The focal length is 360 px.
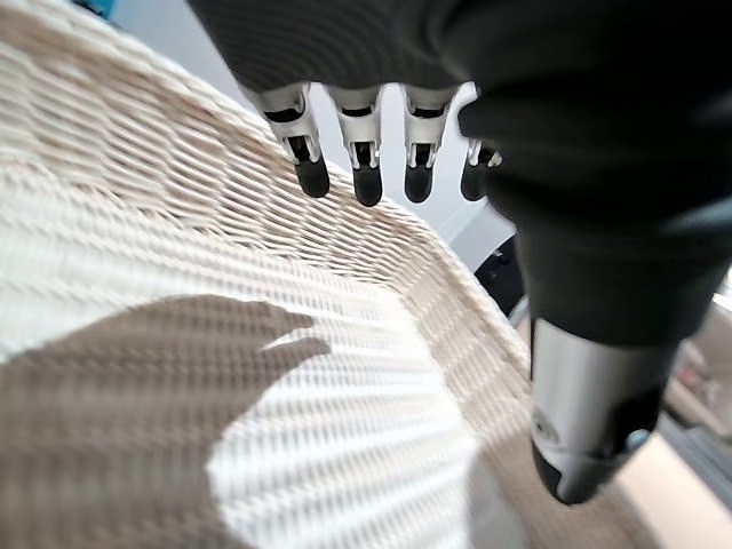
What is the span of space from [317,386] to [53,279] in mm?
116

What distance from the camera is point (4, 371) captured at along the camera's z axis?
0.346 feet

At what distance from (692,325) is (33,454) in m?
0.155

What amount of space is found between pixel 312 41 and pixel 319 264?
0.202m

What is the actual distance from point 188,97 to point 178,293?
0.319 ft

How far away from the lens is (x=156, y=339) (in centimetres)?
14.4

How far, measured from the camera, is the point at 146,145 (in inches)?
7.07

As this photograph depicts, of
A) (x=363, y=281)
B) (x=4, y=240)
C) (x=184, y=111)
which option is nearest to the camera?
(x=4, y=240)

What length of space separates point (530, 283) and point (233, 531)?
0.401ft

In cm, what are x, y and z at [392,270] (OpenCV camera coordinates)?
(1.7, -2.2, 32.3)

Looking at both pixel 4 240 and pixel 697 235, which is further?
pixel 4 240

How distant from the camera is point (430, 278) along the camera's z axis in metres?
0.330

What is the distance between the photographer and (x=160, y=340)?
145 millimetres

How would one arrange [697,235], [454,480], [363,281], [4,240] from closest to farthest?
[697,235]
[4,240]
[454,480]
[363,281]

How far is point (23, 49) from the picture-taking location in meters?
0.139

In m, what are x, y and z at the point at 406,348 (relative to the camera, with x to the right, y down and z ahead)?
(0.025, 0.041, 0.273)

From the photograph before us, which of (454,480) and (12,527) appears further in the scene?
(454,480)

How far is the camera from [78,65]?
15.0cm

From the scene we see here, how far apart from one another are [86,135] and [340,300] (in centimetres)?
16.1

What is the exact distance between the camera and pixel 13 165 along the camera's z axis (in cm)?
14.9

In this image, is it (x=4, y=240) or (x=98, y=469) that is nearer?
(x=98, y=469)

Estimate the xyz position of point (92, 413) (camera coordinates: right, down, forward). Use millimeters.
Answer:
(-90, 38, 114)

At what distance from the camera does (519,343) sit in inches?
10.75
